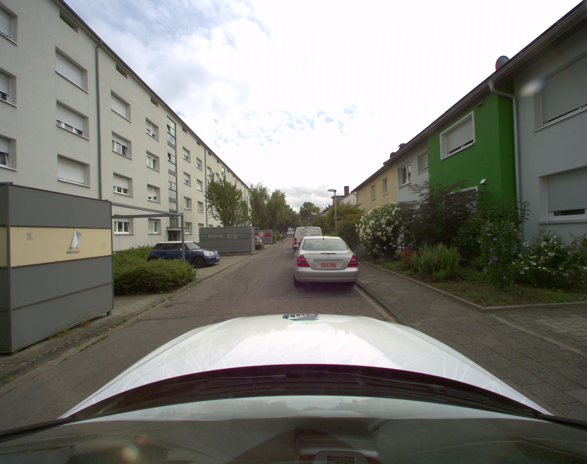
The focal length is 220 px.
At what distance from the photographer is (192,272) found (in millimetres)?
7263

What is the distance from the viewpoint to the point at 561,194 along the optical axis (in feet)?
19.5

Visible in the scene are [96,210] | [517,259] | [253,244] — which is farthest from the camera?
[253,244]

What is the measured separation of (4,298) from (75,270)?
34.0 inches

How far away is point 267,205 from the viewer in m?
48.8

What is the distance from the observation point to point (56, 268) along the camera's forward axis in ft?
11.4

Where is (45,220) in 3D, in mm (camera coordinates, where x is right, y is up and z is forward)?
(-3808, 157, 3316)

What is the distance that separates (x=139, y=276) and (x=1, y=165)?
9.68 metres

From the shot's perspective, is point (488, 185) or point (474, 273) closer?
point (474, 273)

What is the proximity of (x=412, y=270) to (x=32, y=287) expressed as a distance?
27.9 feet

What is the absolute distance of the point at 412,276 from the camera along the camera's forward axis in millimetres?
6488

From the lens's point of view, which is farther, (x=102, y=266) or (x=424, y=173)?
(x=424, y=173)

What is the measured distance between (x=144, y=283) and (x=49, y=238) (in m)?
3.22

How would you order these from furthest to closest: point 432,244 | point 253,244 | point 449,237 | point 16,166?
point 253,244
point 16,166
point 449,237
point 432,244

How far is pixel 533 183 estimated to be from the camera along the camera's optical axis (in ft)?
21.0

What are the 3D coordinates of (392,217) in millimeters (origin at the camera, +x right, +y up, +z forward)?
(3933, 556, 9081)

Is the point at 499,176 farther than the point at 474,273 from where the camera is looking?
Yes

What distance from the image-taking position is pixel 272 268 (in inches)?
383

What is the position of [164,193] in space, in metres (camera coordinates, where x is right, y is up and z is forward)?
(-12.52, 3.43, 20.73)

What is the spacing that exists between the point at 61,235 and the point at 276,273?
5911 millimetres

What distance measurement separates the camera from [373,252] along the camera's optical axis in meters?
10.3

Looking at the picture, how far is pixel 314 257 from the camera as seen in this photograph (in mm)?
5566

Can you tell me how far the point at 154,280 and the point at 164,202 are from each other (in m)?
17.4
